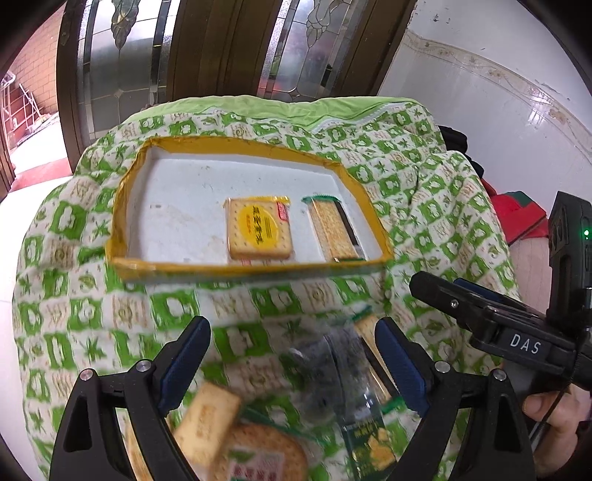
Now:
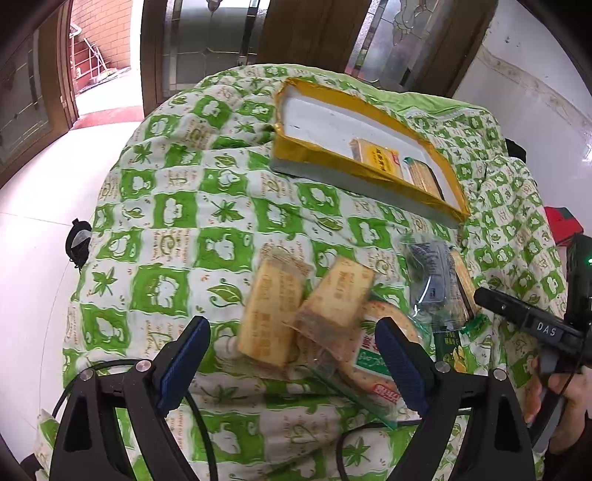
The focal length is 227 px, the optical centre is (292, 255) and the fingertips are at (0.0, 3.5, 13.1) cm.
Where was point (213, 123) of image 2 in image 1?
[71, 235]
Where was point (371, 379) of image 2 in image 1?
out of view
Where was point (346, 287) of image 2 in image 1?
[207, 423]
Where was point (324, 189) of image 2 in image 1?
[181, 297]
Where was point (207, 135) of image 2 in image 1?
[71, 249]
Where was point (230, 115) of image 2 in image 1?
[86, 218]
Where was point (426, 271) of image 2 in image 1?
[313, 381]
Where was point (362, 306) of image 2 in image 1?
[228, 437]
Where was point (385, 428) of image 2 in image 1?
out of view
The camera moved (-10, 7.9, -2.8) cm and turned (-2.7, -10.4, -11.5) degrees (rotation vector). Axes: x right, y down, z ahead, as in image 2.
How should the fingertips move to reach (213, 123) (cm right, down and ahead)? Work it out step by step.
Match in image 1: (71, 235)
Lens distortion: too large to triangulate
Depth by eye ≈ 21.4 cm
Right of the camera ≈ -9.0 cm
Down from the camera ≈ -14.9 cm
From the fingertips = (right, down, depth) - fingertips = (-9.0, -14.9, 21.4) - (0.0, 3.5, 13.1) = (-9.0, -18.4, 8.3) cm
Between the fingers? no
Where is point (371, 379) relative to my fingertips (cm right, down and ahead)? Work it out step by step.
Match in image 1: out of view, so can't triangulate
Depth by eye ≈ 12.6 cm
Right of the camera ≈ 5.1 cm
Down from the camera ≈ 8.1 cm
From the fingertips = (right, down, depth) - fingertips = (5.1, 8.1, 12.6) - (0.0, 3.5, 13.1) = (5.1, 4.6, -0.5) cm
Between the fingers? no
